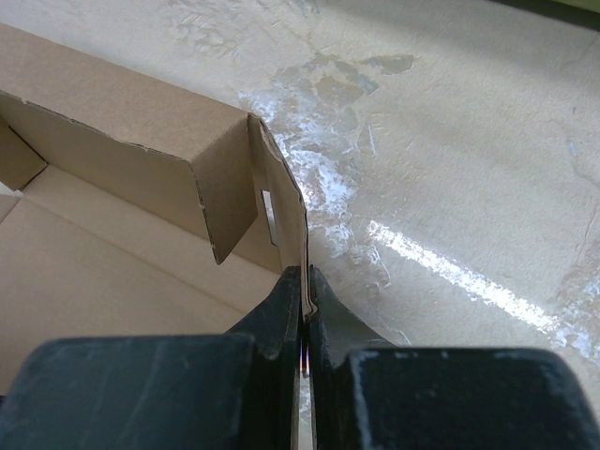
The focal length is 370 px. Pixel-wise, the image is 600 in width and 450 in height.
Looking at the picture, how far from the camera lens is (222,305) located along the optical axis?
223 mm

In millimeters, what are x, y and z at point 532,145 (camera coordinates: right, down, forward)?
(131, -50, 213)

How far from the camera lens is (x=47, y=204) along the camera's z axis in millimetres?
250

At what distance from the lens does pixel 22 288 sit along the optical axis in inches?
9.43

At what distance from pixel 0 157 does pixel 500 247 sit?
1.011 feet

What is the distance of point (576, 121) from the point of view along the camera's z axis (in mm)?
211

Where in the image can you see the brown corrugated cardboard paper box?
[102,142]

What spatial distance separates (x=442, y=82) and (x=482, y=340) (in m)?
0.15

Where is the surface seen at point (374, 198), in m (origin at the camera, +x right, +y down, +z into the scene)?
(0.041, -0.020, 0.224)

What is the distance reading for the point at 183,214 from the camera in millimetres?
212

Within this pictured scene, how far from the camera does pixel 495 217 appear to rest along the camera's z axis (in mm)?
211

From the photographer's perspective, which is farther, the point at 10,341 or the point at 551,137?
the point at 10,341

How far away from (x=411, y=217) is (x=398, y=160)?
1.42 inches

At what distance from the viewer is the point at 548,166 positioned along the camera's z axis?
0.21 meters

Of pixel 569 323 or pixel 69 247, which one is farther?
pixel 69 247

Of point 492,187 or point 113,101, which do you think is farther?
point 492,187

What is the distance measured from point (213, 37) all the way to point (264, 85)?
0.06 meters

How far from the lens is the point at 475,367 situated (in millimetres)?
32
